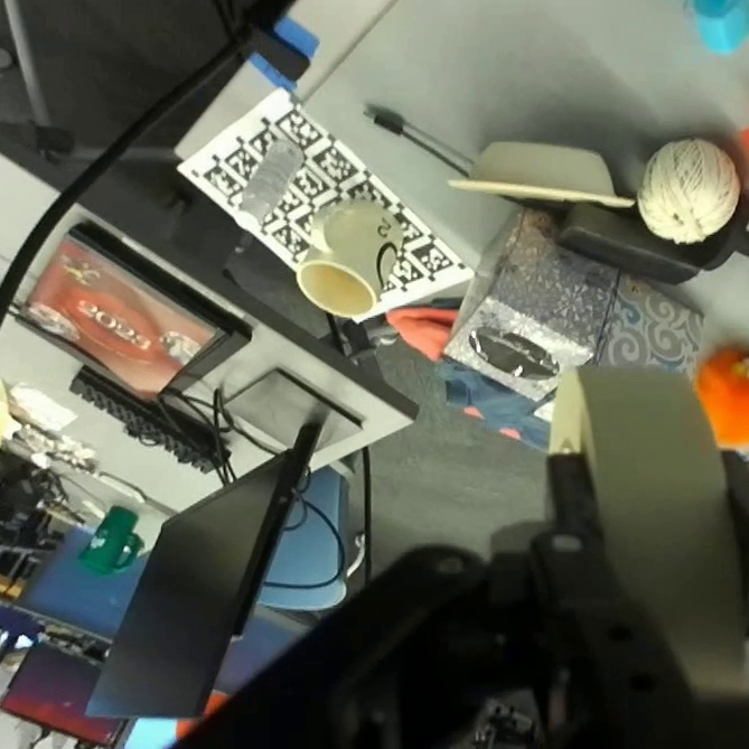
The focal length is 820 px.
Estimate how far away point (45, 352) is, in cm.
144.4
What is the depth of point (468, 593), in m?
0.119
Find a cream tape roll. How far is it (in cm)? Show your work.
Pixel: (632, 420)
Edge pixels: (595, 367), (744, 666)
Apparent size = √((744 − 595)² + (666 − 367)²) = 334 px
Real size ≈ 6.7 cm
Depth = focal length × real size / apparent size = 820 × 6.7 / 334 = 16.4 cm
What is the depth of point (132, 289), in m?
1.134
